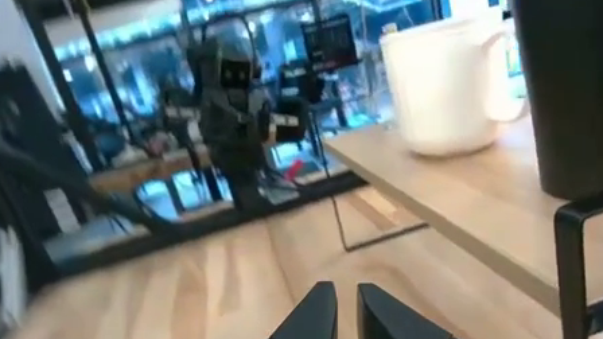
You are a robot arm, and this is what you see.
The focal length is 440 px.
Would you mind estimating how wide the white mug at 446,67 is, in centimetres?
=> I'd say 8cm.
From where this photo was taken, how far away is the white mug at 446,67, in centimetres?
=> Depth: 28cm.
